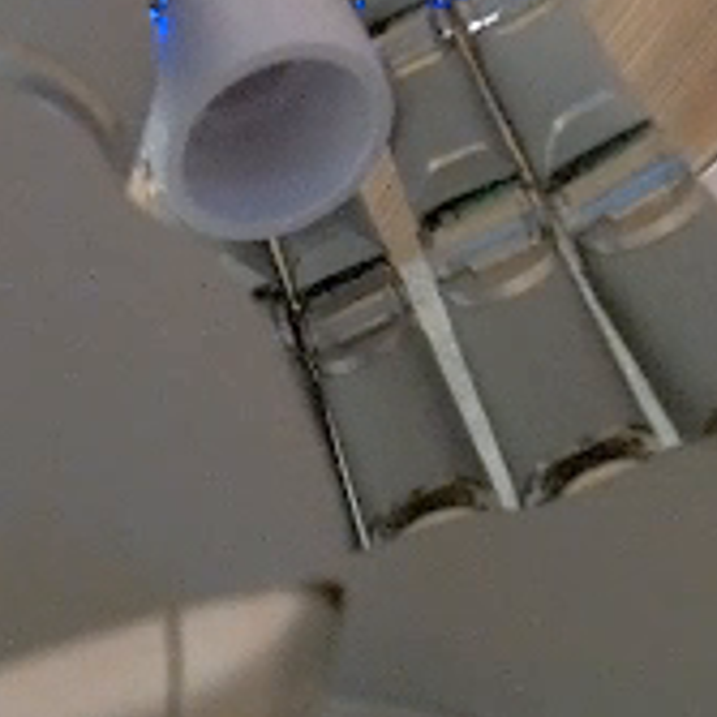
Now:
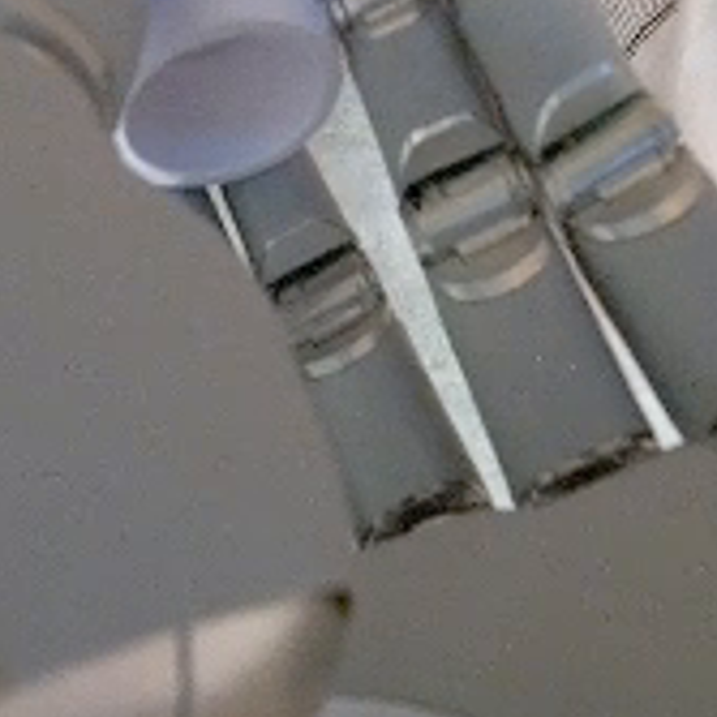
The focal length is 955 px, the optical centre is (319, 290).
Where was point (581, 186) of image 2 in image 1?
moved
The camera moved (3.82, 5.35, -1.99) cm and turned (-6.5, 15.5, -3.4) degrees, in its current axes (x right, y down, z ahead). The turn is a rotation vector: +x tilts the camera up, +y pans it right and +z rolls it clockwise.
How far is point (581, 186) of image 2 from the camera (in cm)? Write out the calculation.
In image 1: it moved, so can't triangulate
Depth ≈ 11.6 cm
